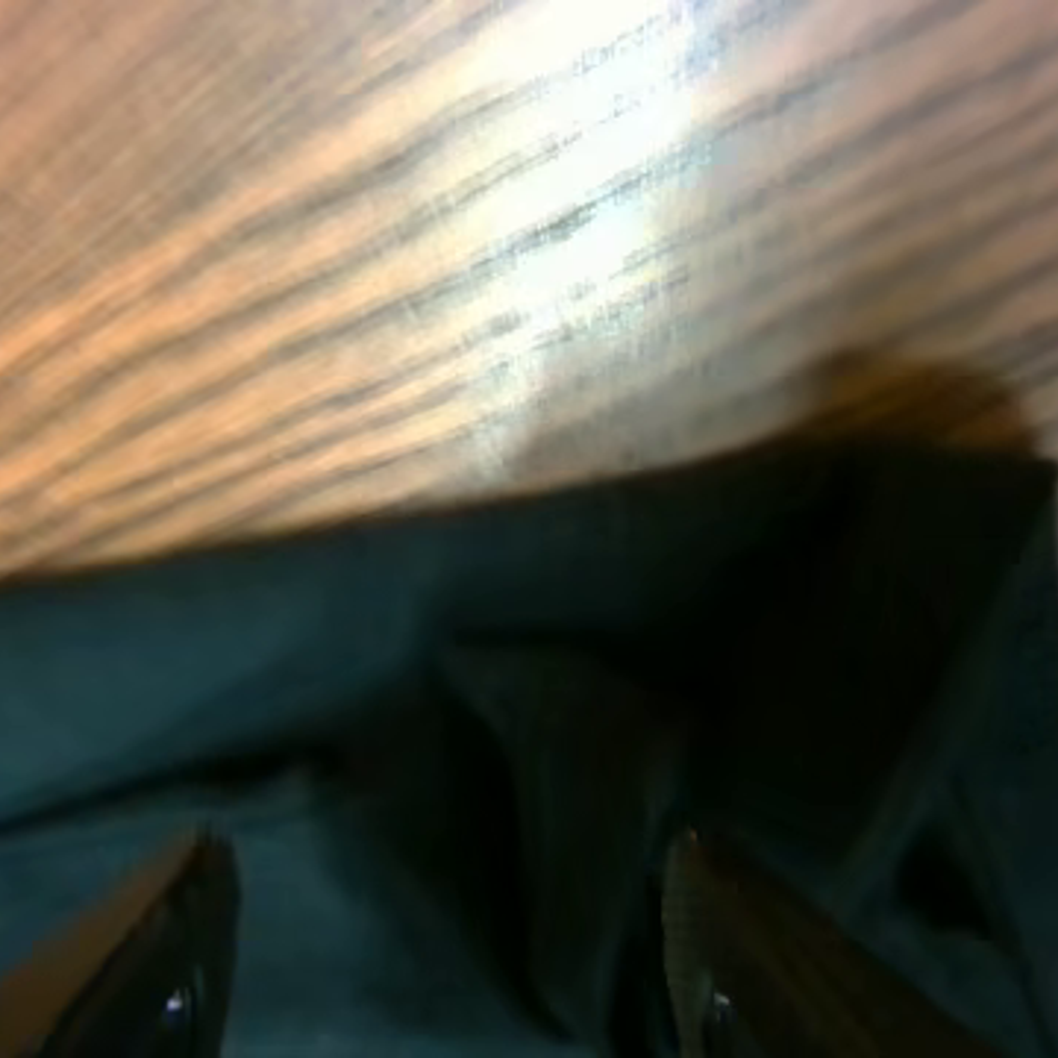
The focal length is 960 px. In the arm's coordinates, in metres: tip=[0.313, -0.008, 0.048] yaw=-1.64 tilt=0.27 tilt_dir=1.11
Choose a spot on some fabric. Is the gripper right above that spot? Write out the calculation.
Fabric: at (733, 648)
Spot straight below the gripper: (538, 644)
Offset right in the image ≈ 0.028 m
Offset up in the image ≈ 0.003 m
Image right, in the arm's axes = (cos(yaw), sin(yaw)) = (cos(-1.64), sin(-1.64)) = (-0.069, -0.998)
Image up, in the arm's axes = (-sin(yaw), cos(yaw)) = (0.998, -0.069)
Move = offset right * image right + offset up * image up = 0.028 * (-0.069, -0.998) + 0.003 * (0.998, -0.069) = (0.001, -0.028) m
Goal = tip + move = (0.313, -0.008) + (0.001, -0.028) = (0.314, -0.036) m
Length of the move = sqrt(0.001^2 + (-0.028)^2) = 0.028 m
Lined up (within 0.02 m)? 0.028 >= 0.02, so no
